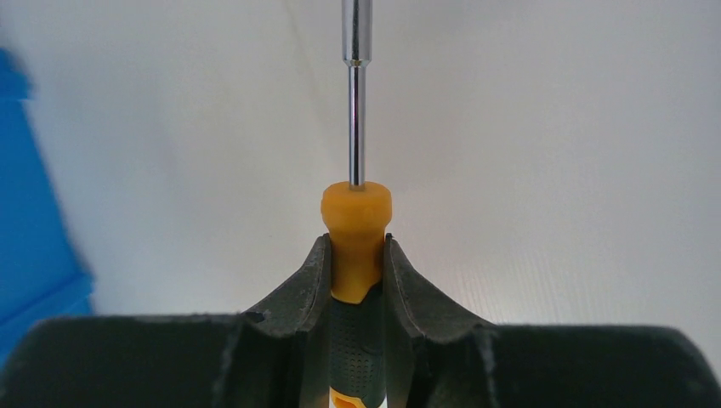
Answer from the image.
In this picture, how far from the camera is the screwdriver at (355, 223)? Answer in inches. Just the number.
4.9
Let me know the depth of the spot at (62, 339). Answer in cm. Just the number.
3.3
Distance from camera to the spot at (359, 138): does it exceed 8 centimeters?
Yes.
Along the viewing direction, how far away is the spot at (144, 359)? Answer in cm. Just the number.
3.2
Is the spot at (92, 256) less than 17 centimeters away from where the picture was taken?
No.
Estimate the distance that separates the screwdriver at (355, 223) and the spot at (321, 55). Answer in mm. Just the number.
124
